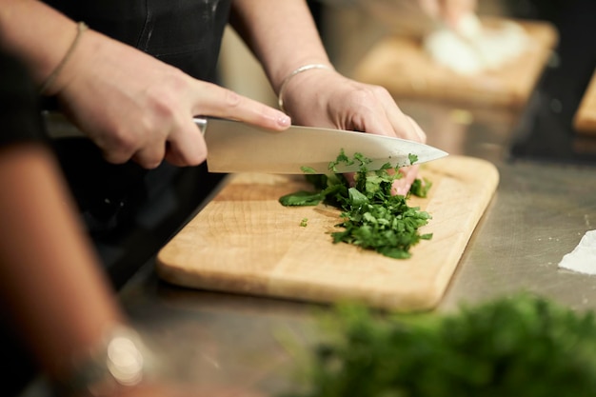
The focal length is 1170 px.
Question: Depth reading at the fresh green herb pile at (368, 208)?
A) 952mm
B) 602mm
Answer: A)

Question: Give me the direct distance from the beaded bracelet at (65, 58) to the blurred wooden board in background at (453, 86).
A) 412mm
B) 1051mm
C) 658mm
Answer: C)

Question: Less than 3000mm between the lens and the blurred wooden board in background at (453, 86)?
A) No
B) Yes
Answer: B)

